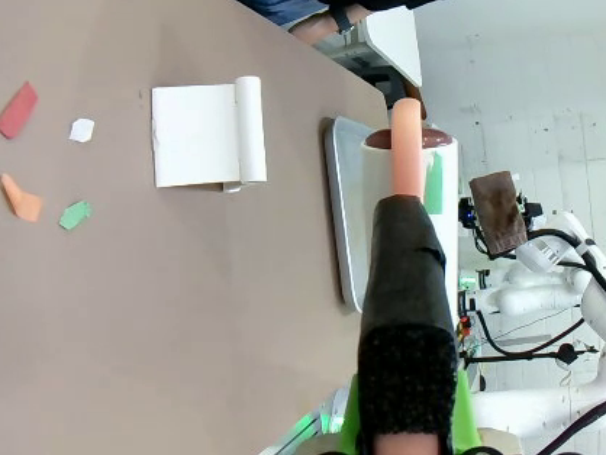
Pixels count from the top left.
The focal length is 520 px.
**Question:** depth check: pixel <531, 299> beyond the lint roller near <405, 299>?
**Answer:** Yes.

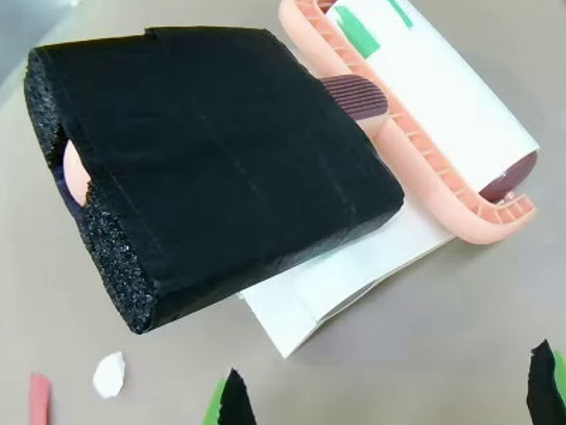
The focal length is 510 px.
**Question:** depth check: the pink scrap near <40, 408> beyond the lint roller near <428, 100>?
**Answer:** Yes.

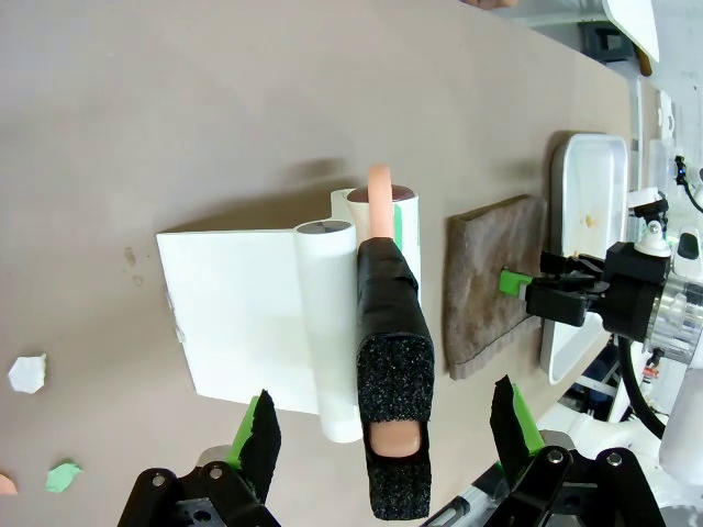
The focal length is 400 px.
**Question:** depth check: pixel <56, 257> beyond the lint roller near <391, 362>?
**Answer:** Yes.

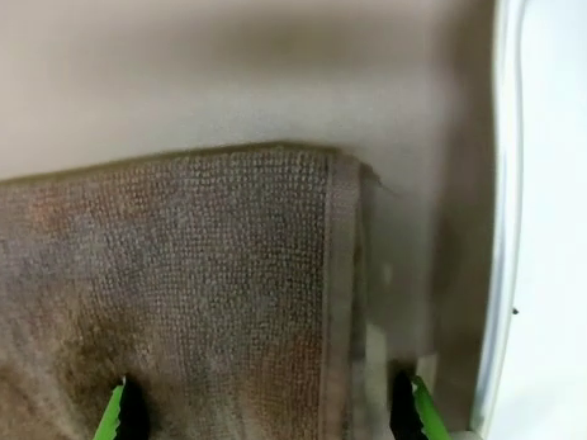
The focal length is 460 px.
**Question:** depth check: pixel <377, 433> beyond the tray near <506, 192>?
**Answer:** Yes.

